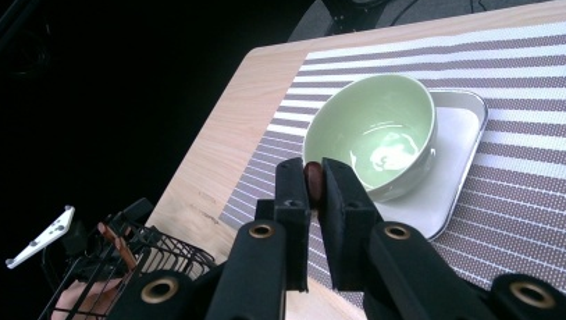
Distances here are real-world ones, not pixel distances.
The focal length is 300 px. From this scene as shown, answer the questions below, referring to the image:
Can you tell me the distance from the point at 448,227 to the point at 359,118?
5.19 inches

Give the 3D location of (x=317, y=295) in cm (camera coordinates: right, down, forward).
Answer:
(3.3, 13.1, 29.1)

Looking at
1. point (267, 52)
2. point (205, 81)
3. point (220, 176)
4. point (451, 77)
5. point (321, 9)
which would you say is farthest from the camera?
point (321, 9)

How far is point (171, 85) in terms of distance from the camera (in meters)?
1.181

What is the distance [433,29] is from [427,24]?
0.053ft

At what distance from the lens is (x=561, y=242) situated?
203 mm

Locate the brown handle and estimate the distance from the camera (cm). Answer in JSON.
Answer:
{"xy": [314, 182], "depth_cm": 9.9}

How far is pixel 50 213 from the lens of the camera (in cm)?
99.8

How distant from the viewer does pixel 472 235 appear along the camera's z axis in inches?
9.26

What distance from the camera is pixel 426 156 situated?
23.5 centimetres

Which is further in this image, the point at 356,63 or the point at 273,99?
the point at 273,99

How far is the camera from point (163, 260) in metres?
0.479

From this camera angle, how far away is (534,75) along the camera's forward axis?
0.864 ft

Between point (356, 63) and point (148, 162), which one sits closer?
point (356, 63)

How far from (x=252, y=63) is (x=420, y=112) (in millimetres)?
428

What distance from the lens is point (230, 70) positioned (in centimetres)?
135.2

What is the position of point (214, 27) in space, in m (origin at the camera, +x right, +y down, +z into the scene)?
(-0.286, -0.556, 1.259)

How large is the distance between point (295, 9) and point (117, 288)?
1.546 metres
